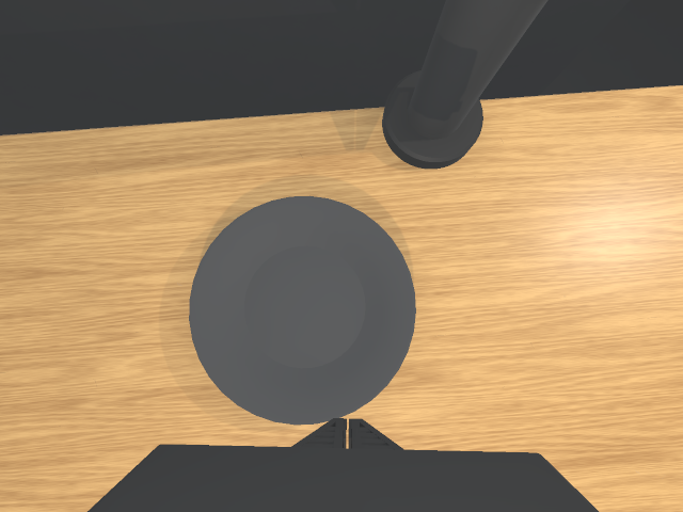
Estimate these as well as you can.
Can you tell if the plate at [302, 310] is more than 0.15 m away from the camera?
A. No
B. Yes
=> B
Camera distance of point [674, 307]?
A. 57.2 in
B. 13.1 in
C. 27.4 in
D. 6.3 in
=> B
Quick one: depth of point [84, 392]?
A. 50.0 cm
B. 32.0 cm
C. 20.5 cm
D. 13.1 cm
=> B
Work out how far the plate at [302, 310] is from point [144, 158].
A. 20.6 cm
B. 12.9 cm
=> A
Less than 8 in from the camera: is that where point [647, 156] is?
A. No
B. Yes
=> A
